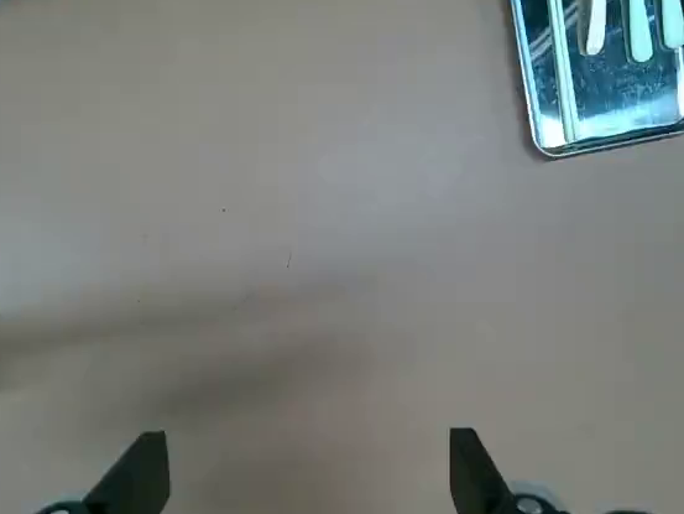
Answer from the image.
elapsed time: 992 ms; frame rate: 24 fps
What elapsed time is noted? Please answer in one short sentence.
The elapsed time is 992 ms.
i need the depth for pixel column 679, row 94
21.8 inches
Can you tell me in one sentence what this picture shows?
A robot's wrist or gripper camera looks at a mostly bare, pale surface, with two dark gripper fingers at the bottom edge and part of a shiny tray holding pale, long, rounded-ended items in the top right corner.
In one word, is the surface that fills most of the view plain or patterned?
Plain
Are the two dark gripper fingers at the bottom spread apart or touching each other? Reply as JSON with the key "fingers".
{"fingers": "apart"}
